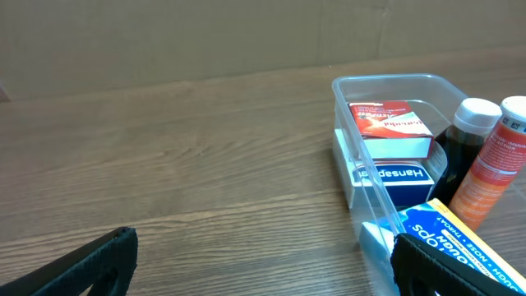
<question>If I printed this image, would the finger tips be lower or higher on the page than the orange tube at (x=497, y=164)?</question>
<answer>lower</answer>
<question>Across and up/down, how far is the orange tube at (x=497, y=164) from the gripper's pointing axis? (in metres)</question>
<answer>0.179 m right / 0.028 m down</answer>
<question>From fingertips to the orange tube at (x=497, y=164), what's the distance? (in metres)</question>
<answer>about 0.210 m</answer>
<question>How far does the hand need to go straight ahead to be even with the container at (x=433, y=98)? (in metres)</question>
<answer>about 0.244 m</answer>
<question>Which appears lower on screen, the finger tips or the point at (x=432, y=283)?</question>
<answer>the point at (x=432, y=283)</answer>
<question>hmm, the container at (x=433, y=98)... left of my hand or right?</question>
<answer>right</answer>
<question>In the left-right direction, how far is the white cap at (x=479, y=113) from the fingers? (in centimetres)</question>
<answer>18.2 cm right</answer>
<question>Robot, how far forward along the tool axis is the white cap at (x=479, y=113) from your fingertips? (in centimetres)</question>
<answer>about 14.3 cm</answer>
